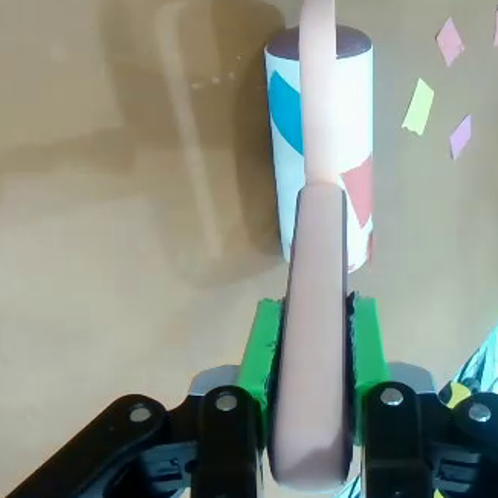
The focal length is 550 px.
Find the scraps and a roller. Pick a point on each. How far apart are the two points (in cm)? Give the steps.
Scraps: pixel (417, 104), depth ≈ 32.0 cm
Roller: pixel (318, 136), depth ≈ 18.0 cm
Difference across the image ≈ 6.9 cm
Depth difference = 32.0 - 18.0 = 14.0 cm
Total distance = sqrt(difference across the image^2 + depth difference^2) = sqrt(6.9^2 + 14.0^2) = 15.6 cm
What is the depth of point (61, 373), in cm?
19.7
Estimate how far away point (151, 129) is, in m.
0.20
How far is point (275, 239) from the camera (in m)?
0.27
